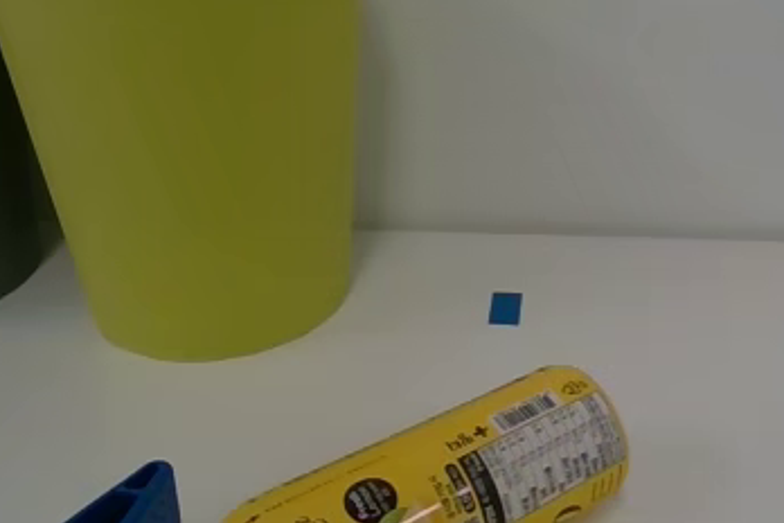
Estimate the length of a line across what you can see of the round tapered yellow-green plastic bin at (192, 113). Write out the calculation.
Real size ≈ 16.7 cm
Edge pixels: (30, 128), (352, 128)
Size in pixels = 352 - 30 = 322 px
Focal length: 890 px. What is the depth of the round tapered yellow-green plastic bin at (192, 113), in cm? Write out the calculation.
Distance = focal length * real size / size in pixels = 890 * 16.7 / 322 = 46.2 cm
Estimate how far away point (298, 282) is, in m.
0.51
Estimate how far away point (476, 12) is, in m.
0.59
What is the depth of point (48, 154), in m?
0.45
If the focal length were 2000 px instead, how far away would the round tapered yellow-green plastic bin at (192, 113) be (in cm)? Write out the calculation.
Distance = focal length * real size / size in pixels = 2000 * 16.7 / 322 = 103.7 cm
